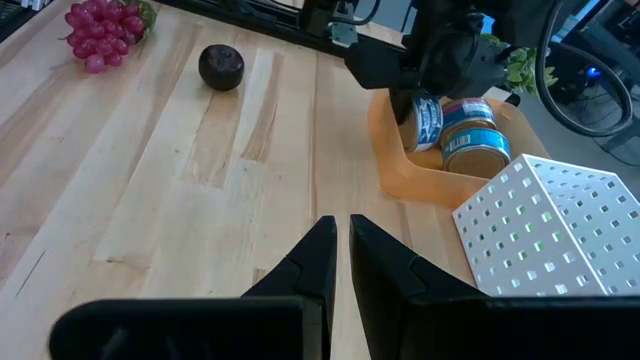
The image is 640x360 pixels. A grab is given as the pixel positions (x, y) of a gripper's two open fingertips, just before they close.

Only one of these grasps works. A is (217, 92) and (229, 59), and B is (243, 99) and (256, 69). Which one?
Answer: A

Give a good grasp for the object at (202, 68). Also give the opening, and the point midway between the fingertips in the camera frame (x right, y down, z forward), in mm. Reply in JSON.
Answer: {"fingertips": [[194, 68], [246, 78]], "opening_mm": 66, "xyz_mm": [-127, -136, 424]}

